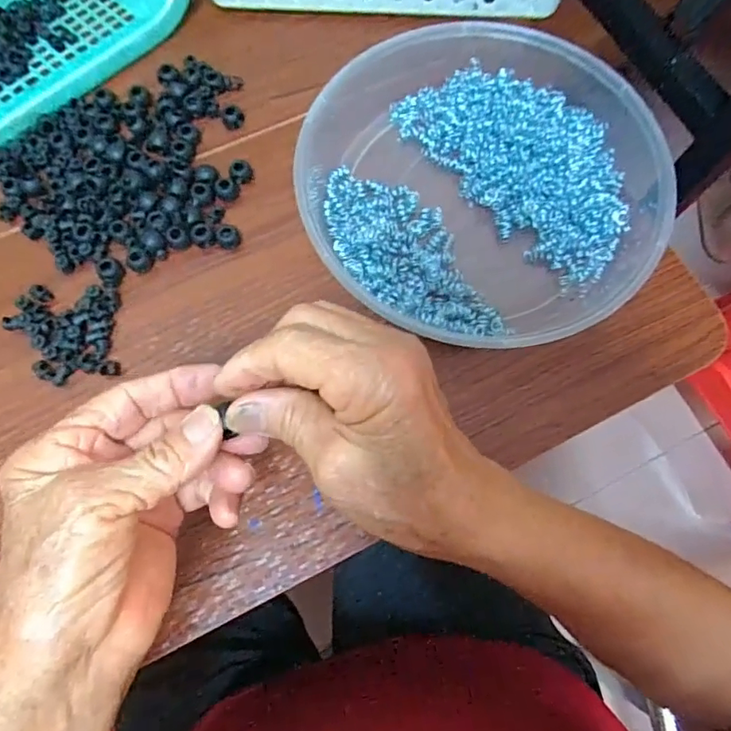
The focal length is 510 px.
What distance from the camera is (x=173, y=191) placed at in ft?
1.14

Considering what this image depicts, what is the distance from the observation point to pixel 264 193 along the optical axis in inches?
14.40

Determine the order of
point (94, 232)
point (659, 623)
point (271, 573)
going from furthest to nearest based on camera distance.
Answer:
point (94, 232), point (271, 573), point (659, 623)

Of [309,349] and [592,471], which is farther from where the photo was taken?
[592,471]

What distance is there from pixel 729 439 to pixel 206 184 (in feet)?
2.77

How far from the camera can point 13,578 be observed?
172 mm

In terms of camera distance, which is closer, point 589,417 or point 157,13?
point 589,417

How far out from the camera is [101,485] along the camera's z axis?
184 millimetres

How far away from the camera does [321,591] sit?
1.634 ft

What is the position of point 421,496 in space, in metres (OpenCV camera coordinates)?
(0.020, 0.046, 0.182)

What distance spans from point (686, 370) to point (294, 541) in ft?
0.86

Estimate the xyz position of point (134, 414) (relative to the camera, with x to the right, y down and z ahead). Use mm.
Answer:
(-98, 21, 220)

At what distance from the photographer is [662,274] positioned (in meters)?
0.34

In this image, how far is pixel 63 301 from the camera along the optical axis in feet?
1.11

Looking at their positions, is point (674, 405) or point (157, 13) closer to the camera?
point (157, 13)

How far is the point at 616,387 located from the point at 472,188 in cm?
16.1

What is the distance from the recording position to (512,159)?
336 millimetres

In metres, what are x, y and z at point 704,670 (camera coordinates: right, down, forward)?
(0.148, 0.133, 0.225)

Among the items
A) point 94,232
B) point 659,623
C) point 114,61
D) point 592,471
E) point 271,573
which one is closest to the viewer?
point 659,623

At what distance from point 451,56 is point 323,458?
35.8 cm

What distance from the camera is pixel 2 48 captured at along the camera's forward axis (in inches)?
15.26

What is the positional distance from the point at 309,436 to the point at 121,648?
102mm

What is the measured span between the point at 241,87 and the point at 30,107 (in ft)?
0.50
